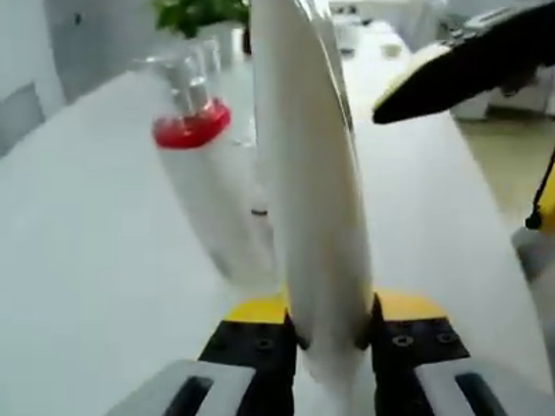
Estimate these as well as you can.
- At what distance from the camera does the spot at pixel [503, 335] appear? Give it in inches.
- 5.4 in
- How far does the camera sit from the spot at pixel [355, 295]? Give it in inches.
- 3.2 in
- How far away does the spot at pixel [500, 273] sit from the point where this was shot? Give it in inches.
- 6.8 in
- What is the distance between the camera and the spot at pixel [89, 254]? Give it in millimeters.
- 262 mm
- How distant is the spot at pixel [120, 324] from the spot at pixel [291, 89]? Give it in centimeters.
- 22.7 cm
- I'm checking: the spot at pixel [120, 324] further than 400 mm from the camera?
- no
